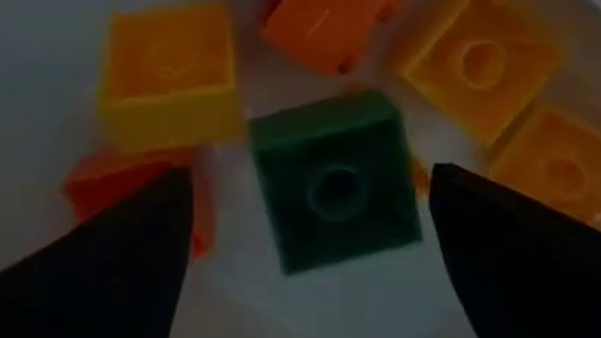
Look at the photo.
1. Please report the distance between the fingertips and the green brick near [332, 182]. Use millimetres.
approx 9 millimetres
